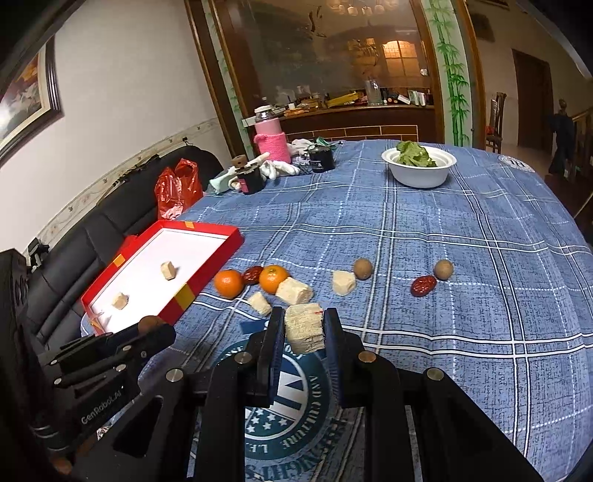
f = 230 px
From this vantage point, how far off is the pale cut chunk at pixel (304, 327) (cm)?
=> 11.2 cm or so.
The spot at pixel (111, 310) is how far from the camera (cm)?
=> About 27.7 cm.
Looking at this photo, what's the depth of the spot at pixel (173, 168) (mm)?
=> It's 1218 mm away.
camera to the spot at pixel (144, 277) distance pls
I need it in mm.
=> Looks like 327 mm.
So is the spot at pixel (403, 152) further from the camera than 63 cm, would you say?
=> No
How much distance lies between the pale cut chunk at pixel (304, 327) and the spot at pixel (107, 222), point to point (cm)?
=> They're about 130.2 cm apart.
